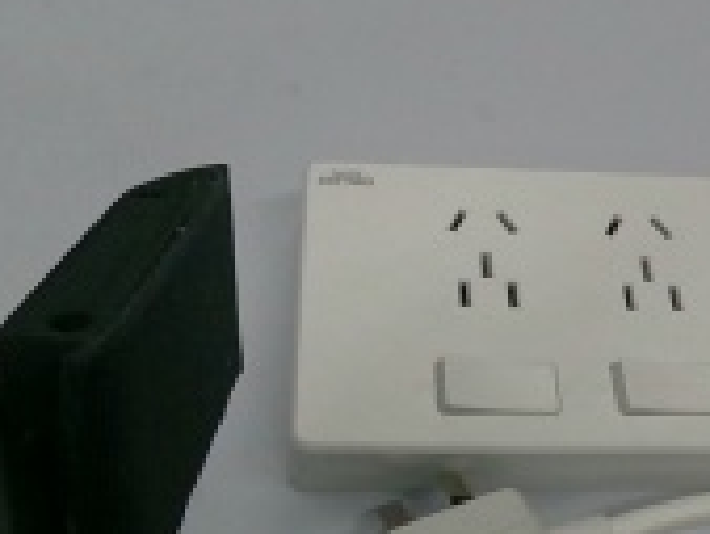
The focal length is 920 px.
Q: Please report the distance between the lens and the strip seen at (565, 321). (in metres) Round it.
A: 0.23 m
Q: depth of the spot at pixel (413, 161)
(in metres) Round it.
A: 0.29 m
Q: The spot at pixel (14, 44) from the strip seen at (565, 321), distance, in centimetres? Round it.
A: 21 cm
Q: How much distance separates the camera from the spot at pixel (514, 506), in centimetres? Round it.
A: 20 cm
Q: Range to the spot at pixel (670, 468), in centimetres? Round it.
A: 22 cm
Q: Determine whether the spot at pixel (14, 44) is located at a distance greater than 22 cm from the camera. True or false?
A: true
